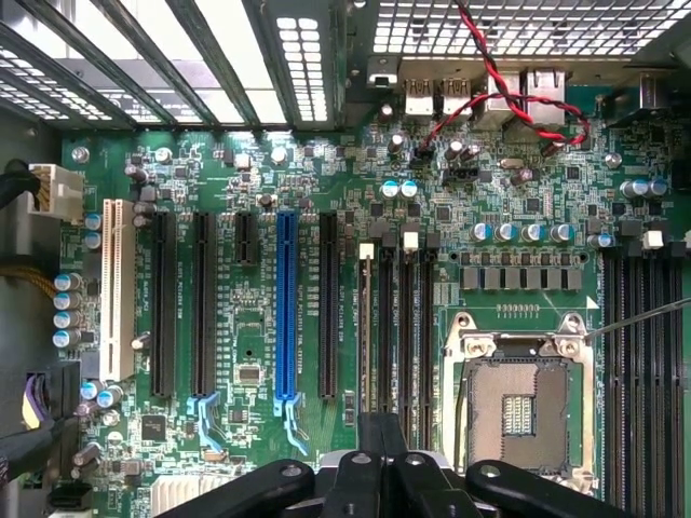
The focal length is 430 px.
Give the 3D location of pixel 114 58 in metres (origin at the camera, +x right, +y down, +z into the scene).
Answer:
(-0.080, -0.072, 0.147)

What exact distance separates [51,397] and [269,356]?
9.9cm

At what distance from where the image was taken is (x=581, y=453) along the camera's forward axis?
21.3 centimetres

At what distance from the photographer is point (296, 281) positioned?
211mm

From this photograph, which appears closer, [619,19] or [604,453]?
[619,19]

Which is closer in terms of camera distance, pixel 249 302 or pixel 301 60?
pixel 301 60

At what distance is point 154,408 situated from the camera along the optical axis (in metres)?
0.212

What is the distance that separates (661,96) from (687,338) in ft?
0.396

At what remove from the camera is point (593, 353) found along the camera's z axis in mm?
214

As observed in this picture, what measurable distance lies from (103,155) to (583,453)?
28.7cm

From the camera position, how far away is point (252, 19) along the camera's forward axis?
0.121 metres

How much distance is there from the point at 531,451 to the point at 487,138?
0.525 ft

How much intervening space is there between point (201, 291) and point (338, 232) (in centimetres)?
7.3

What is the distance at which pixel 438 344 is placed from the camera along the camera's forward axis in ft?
0.702

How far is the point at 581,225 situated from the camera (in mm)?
216

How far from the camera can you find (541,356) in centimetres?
21.4

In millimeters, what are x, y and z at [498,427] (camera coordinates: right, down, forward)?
(77, 82, 212)

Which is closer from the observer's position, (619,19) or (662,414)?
(619,19)

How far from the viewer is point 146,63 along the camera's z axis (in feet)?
0.499

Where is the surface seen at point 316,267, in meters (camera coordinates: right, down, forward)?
(-0.014, 0.002, 0.215)

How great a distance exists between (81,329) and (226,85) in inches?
5.57
